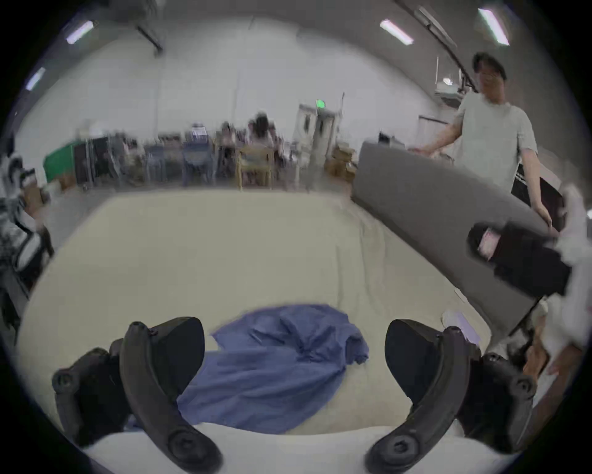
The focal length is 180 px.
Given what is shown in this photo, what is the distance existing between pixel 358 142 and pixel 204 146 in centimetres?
596.2

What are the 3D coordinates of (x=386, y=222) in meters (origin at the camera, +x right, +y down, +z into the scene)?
(0.603, -0.106, 1.070)

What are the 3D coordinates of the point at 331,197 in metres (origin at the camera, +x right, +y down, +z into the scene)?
(0.291, -0.339, 1.412)

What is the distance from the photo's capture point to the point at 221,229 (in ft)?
2.422

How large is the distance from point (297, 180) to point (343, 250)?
2.667 meters

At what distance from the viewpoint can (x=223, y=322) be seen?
380 mm

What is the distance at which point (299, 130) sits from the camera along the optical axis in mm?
5279

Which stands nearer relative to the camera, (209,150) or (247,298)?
(247,298)

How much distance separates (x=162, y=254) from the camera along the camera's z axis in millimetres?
529

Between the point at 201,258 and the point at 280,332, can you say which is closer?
the point at 280,332

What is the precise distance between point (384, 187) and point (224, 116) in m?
5.375

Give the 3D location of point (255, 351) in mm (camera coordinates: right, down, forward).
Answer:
(-89, 250, 326)

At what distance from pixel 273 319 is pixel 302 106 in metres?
6.333

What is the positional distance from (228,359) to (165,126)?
6.274 metres

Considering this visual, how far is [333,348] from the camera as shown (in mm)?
330

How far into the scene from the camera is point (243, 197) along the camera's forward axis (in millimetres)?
1119

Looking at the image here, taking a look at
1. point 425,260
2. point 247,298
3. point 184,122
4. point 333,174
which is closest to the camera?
point 247,298

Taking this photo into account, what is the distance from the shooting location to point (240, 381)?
0.849 feet

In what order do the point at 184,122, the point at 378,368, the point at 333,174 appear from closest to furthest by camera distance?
the point at 378,368
the point at 184,122
the point at 333,174

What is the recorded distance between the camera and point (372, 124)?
5.801 meters

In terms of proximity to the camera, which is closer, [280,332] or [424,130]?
[280,332]

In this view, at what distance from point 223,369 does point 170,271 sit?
0.370 m

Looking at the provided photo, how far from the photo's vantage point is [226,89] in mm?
3750
